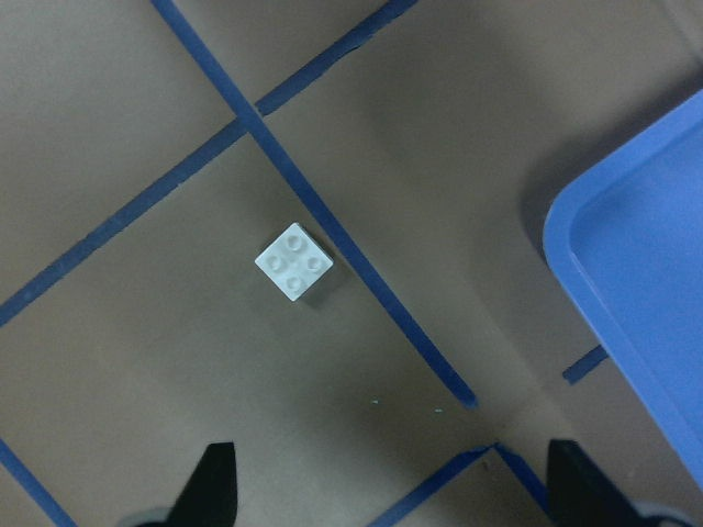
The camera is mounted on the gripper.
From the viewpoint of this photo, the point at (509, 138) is three hundred two millimetres away.
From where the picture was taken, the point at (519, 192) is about three hundred four millimetres away.
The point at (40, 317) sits three hundred one millimetres from the camera.
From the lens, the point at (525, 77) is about three hundred millimetres away.
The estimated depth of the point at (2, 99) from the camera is two hundred ninety millimetres.
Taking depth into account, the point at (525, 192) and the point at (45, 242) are two hundred eighty-four millimetres apart.
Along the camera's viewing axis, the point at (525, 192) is three hundred four millimetres out.
